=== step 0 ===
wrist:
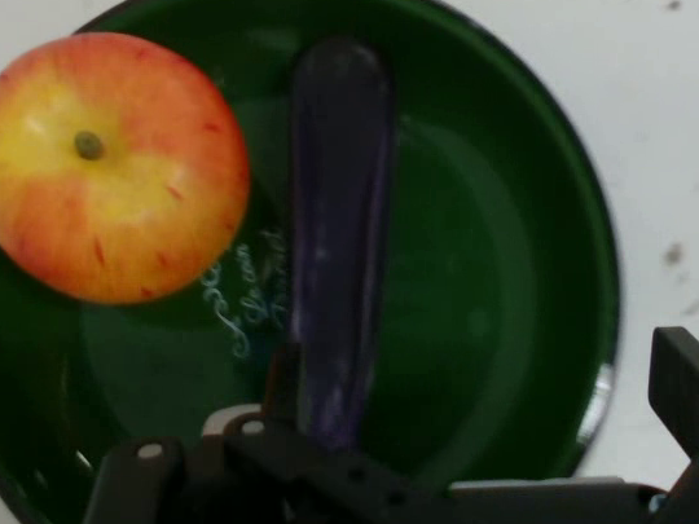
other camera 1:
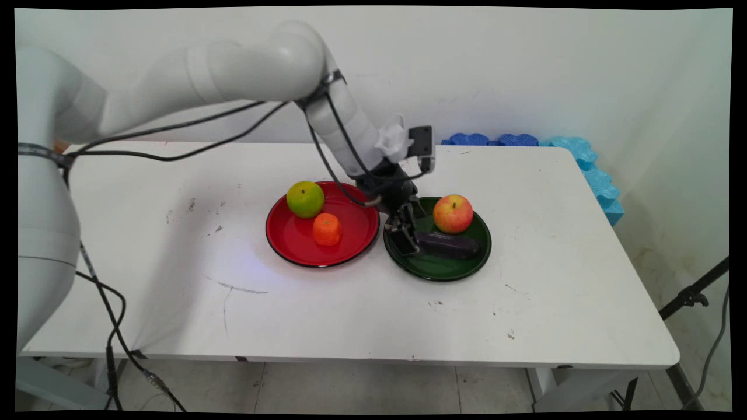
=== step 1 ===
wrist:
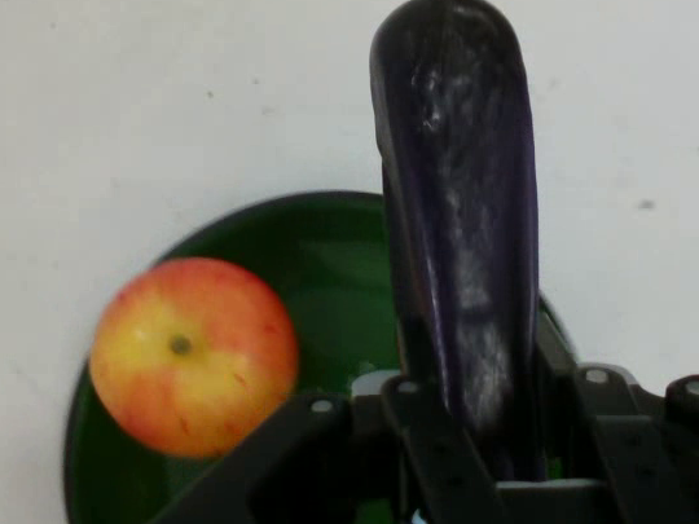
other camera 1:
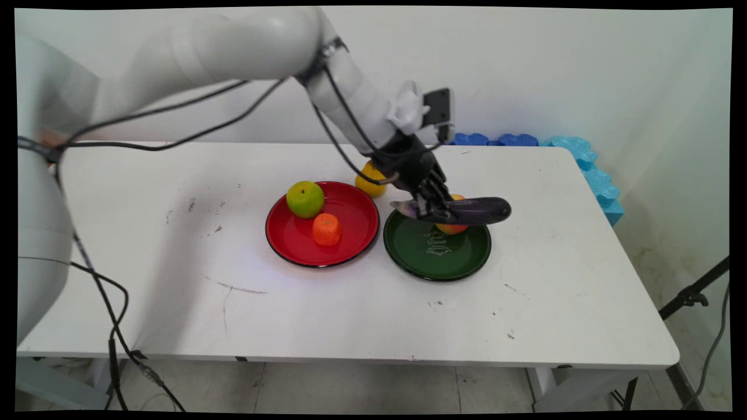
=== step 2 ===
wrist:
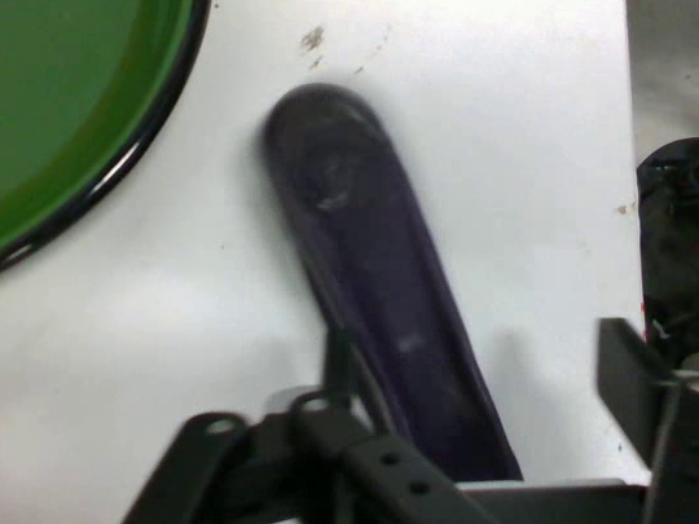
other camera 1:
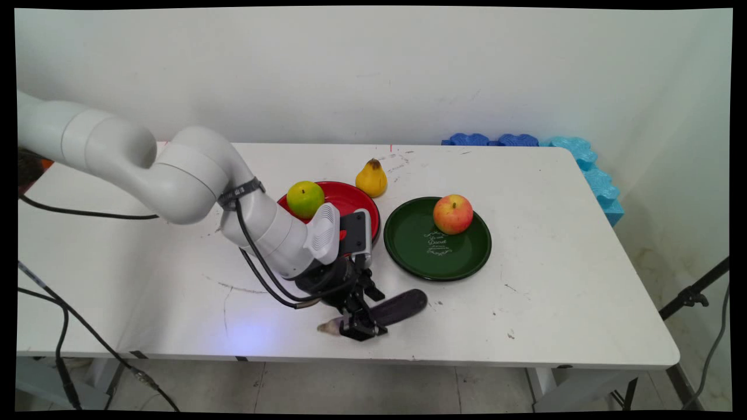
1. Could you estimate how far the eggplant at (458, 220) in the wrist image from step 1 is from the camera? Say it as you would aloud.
one hundred seventy-three millimetres
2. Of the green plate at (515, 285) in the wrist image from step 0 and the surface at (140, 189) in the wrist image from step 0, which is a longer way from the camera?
the green plate at (515, 285) in the wrist image from step 0
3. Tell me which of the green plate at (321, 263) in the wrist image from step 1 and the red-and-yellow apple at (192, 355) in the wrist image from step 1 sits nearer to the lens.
the red-and-yellow apple
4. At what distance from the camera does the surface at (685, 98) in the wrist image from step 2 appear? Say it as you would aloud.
eight hundred eighty-four millimetres
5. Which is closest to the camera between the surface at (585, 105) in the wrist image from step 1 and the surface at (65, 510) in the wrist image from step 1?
the surface at (65, 510) in the wrist image from step 1
